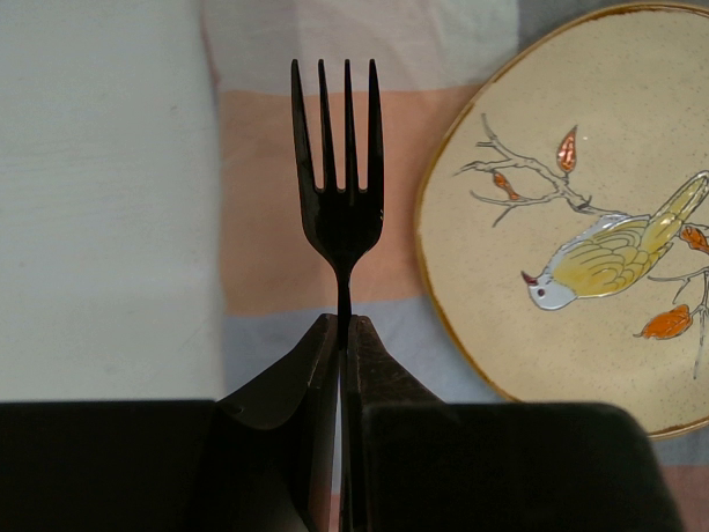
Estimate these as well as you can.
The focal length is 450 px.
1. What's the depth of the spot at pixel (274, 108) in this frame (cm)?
The camera is 21.0 centimeters from the spot at pixel (274, 108).
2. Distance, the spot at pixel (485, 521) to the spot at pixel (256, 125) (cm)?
My estimate is 20.7 centimeters.
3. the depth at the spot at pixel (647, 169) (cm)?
The camera is 21.6 centimeters from the spot at pixel (647, 169).
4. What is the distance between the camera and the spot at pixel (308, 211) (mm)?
133 millimeters, roughly.
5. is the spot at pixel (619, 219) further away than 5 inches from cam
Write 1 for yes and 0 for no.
1
